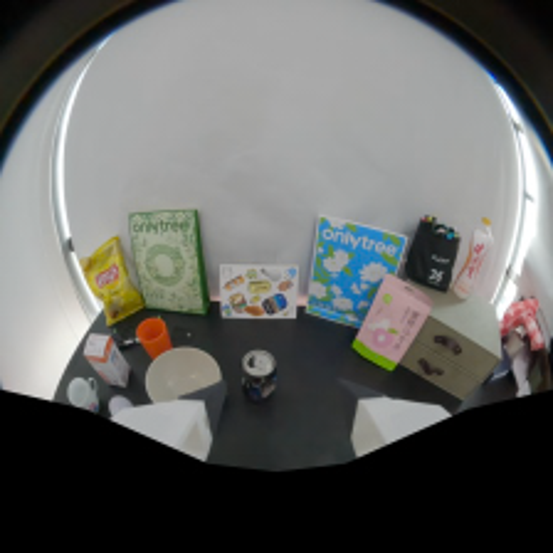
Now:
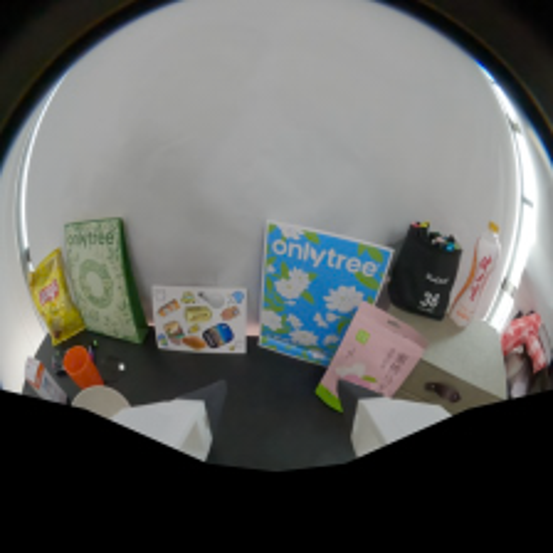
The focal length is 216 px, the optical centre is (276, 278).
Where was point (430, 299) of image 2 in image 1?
[436, 275]
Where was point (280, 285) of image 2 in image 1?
[326, 262]
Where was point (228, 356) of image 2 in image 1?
[282, 321]
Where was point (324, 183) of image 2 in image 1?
[358, 188]
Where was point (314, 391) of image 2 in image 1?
[351, 345]
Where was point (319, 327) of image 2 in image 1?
[355, 294]
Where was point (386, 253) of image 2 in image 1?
[402, 239]
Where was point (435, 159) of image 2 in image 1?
[441, 166]
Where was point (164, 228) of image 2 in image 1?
[236, 218]
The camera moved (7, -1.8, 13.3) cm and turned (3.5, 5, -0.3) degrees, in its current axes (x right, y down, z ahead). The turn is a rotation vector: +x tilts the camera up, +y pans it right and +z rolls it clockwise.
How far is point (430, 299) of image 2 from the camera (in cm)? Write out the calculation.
Match in image 1: (436, 275)
Lens distortion: too large to triangulate
Estimated depth ~ 32.0 cm
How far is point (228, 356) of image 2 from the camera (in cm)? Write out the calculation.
Match in image 1: (282, 321)
Lens distortion: too large to triangulate
Estimated depth ~ 44.5 cm
